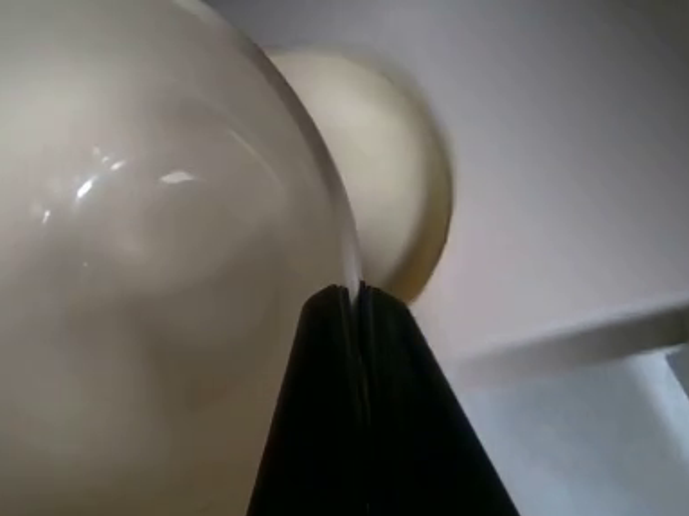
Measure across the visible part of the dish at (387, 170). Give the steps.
Actual size: about 10.6 cm
Edges: (336, 50), (431, 271)
Size in the image = sqrt((431 - 336)^2 + (271 - 50)^2) = 241 px
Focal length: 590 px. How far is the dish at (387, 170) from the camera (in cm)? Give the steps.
Distance from the camera = focal length * actual size / size in the image = 590 * 10.6 / 241 = 26.0 cm
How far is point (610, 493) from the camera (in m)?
0.61
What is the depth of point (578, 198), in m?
0.22
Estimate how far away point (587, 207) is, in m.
0.22
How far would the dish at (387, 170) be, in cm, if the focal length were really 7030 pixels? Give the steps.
Distance from the camera = focal length * actual size / size in the image = 7030 * 10.6 / 241 = 309.2 cm
